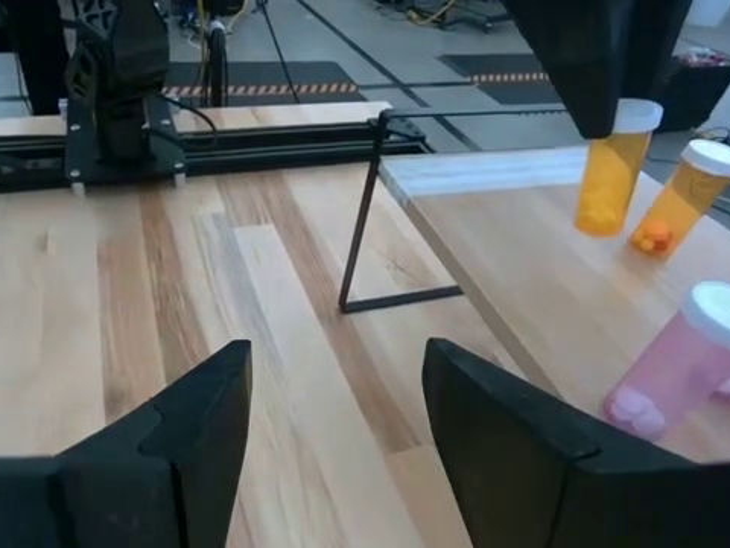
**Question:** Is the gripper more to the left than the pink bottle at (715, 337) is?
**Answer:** Yes.

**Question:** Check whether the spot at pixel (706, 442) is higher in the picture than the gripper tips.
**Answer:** No.

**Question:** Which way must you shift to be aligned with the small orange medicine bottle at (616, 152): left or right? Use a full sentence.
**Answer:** In the photo, the small orange medicine bottle at (616, 152) is found to the right of the gripper.

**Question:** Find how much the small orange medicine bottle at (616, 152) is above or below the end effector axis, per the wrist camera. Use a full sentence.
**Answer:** The TCP, moving up or down in the tool frame to center on the small orange medicine bottle at (616, 152), needs to go 3 centimeters up.

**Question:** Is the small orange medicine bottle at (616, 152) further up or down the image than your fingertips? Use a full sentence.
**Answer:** In the image, the small orange medicine bottle at (616, 152) appears further up.

